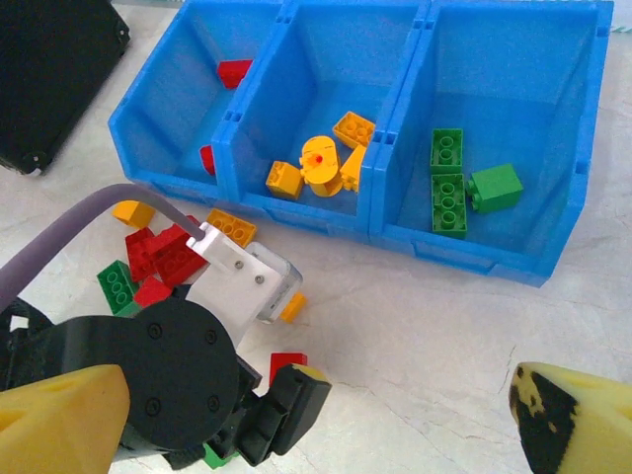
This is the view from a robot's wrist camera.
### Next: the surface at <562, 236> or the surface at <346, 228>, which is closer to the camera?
Looking at the surface at <562, 236> and the surface at <346, 228>, the camera sits closer to the surface at <562, 236>.

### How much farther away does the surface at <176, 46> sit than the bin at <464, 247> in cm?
Seen from the camera, the surface at <176, 46> lies further off than the bin at <464, 247> by about 14.6 centimetres.

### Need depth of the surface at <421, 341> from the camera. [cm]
The z-distance from the camera to the surface at <421, 341> is 36.3 centimetres.

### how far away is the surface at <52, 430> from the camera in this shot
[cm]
Relative to the camera, the surface at <52, 430> sits at a depth of 6.9 centimetres.

